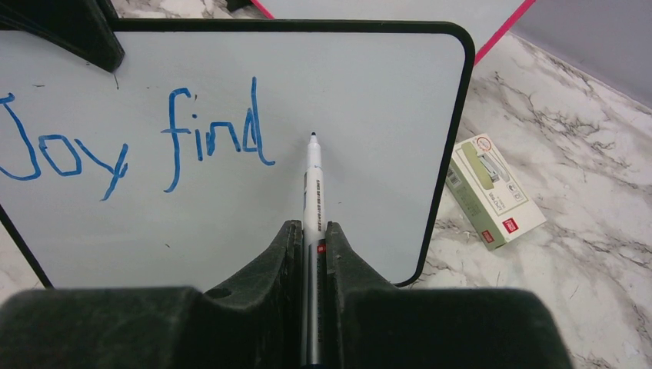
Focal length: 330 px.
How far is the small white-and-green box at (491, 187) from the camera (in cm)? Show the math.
True span ~ 6.3 cm
Edges: (461, 208), (513, 173)
Apparent span = sqrt((513 - 461)**2 + (208 - 173)**2) = 63 px
Depth = focal length * true span / apparent span = 330 * 6.3 / 63 = 33.0 cm
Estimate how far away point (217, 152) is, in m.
0.206
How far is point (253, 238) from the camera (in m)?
0.246
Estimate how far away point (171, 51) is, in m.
0.172
